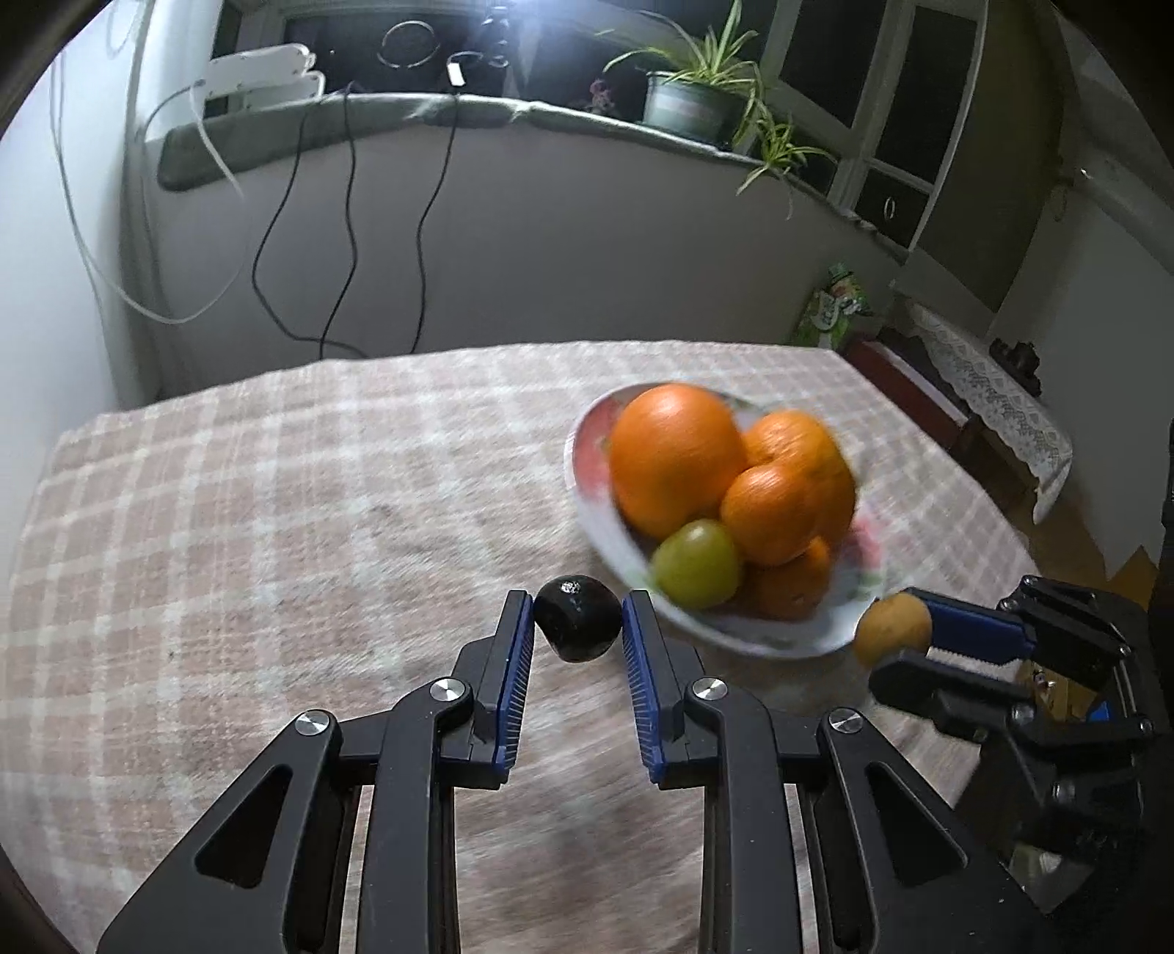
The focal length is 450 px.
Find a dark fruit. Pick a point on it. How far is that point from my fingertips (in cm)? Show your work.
Where the fingertips would meet: pixel (578, 605), depth ≈ 13.1 cm
Dark fruit: pixel (577, 610), depth ≈ 11.3 cm
Ahead = object depth - fingertip depth = 11.3 - 13.1 = -1.8 cm
Right of the fingertips ≈ 0.0 cm
Down from the fingertips ≈ -0.3 cm
Straight-line distance = sqrt(ahead^2 + right^2 + down^2) = sqrt((-1.8)^2 + 0.0^2 + (-0.3)^2) = 1.8 cm
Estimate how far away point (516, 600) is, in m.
0.112
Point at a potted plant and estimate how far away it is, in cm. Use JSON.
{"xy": [690, 111], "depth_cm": 49.5}
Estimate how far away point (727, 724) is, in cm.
6.8
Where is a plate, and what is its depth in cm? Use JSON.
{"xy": [858, 577], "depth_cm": 19.3}
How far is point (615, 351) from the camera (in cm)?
35.0
